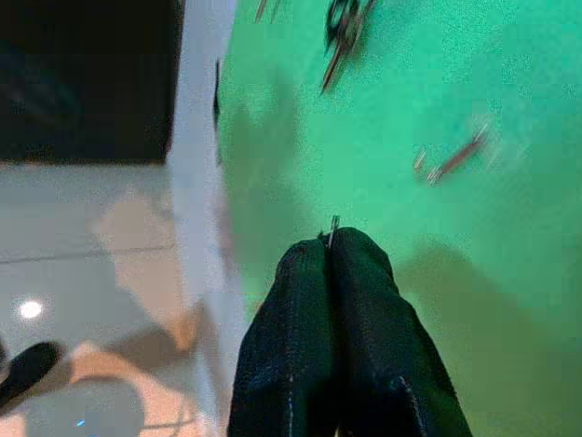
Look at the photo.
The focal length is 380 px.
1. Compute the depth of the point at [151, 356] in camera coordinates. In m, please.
It's about 0.826 m away.
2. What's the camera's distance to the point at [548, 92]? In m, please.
The depth is 0.106 m.
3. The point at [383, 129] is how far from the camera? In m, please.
The camera is 0.172 m from the point at [383, 129].
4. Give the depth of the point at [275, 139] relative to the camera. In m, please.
About 0.294 m from the camera.
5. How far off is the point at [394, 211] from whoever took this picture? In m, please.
Depth: 0.167 m.
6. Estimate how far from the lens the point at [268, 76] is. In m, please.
Estimated at 0.297 m.
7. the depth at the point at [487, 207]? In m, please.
Somewhere near 0.124 m.
